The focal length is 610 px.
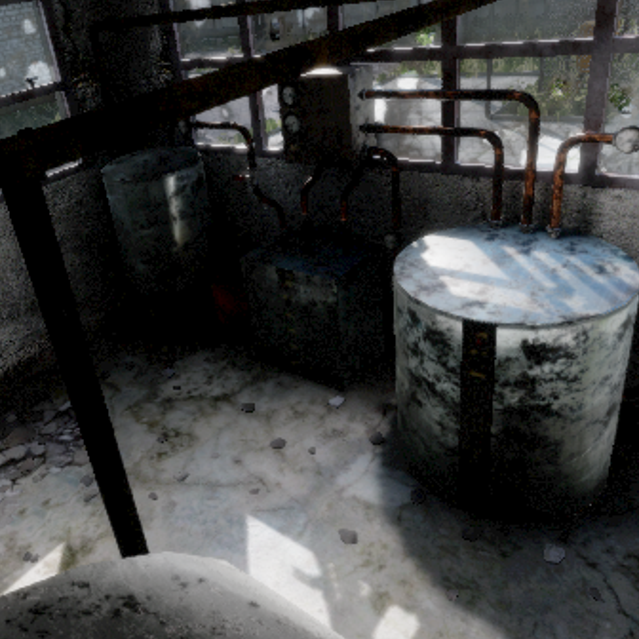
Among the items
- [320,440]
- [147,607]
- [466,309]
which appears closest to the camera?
[147,607]

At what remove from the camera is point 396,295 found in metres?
5.88

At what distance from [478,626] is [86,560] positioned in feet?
11.6

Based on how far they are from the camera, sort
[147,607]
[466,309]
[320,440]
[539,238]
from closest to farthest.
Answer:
[147,607], [466,309], [539,238], [320,440]

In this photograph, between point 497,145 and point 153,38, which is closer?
point 497,145

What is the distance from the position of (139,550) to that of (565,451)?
422 cm

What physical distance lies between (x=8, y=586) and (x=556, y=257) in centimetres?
596

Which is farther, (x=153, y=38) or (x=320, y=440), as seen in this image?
(x=153, y=38)

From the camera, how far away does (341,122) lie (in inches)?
262

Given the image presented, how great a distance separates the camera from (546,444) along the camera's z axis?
5.64 m

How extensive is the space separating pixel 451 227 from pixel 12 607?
246 inches

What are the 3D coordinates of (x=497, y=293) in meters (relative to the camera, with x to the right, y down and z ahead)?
(1.43, -0.24, 5.43)

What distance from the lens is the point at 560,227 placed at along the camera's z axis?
626 centimetres

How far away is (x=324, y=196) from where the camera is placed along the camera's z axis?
780 cm

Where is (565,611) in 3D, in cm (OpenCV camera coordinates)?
(187, 228, 541)

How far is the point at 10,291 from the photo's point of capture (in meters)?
7.91

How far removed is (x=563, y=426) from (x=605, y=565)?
1235 mm

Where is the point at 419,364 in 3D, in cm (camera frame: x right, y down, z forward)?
(84, 38, 578)

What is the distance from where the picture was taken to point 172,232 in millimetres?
8067

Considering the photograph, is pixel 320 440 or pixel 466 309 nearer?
pixel 466 309

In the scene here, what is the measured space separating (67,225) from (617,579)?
755 cm

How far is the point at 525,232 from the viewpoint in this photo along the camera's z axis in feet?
21.0

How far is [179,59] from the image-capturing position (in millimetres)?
8035
